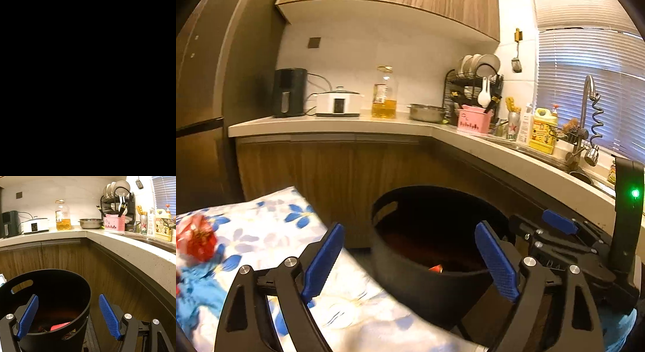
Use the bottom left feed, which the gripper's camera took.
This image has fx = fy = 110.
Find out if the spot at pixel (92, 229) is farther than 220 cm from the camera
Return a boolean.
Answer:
False
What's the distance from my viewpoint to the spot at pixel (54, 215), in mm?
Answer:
Around 1132 mm.
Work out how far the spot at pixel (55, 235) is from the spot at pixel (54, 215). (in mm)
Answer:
Around 611 mm.
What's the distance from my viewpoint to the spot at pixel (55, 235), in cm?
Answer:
Around 69.8 cm.
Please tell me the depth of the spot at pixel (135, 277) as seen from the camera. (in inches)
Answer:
Around 10.9 in.
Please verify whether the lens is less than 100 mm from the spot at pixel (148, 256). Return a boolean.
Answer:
False
